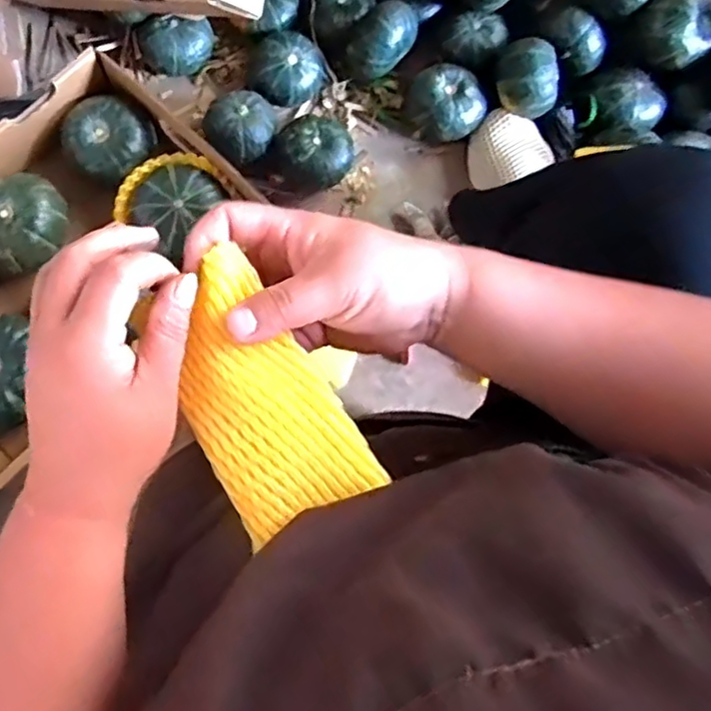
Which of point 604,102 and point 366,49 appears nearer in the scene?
point 366,49

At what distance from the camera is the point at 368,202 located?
32.61 inches

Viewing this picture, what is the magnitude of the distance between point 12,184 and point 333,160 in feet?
1.208

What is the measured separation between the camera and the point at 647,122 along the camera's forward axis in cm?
84.1

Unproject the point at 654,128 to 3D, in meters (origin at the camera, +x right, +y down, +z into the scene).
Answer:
(0.351, -0.281, 0.837)

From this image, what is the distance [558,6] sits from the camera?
2.784 ft

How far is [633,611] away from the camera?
20.7 centimetres

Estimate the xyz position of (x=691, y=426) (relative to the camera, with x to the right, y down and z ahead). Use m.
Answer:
(0.143, 0.027, 0.331)

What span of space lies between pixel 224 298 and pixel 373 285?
2.68 inches

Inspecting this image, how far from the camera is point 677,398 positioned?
1.088 feet

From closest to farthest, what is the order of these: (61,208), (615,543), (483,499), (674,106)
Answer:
(615,543) → (483,499) → (61,208) → (674,106)

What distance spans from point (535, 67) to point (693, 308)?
0.539 m

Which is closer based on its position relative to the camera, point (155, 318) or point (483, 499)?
point (483, 499)

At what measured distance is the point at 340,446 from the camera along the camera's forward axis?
30.5 centimetres

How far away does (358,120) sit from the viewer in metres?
0.835

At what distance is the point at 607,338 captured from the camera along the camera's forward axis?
0.334 metres

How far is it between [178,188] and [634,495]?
481mm

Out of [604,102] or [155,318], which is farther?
[604,102]

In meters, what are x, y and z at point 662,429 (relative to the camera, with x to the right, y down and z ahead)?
(0.135, 0.029, 0.338)

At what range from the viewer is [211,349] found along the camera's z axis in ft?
0.973

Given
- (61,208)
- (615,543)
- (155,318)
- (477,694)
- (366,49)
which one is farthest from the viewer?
(366,49)

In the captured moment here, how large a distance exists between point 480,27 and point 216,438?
0.725m

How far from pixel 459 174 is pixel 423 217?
3.45 inches
